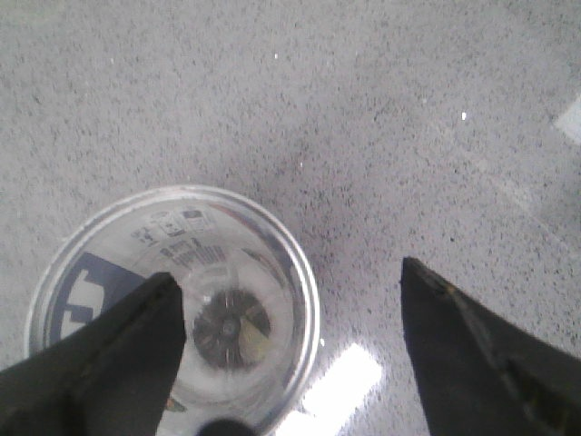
what depth is the spot at [432, 381] at
Roughly is fine.
Answer: 10 cm.
Which one's nearer, the spot at [101, 48] or the spot at [438, 394]?
Answer: The spot at [438, 394].
Check whether the distance from the camera to the spot at [432, 237] is below 80 cm.
Answer: Yes.
Give me the range from the camera to the spot at [88, 117]. Roughly is fine.
Answer: 35 cm.
depth of the spot at [244, 32]
Roughly is fine.
Answer: 38 cm.
Say whether the spot at [536, 268] is located less than 23 cm from the camera that shot this.
Answer: No.
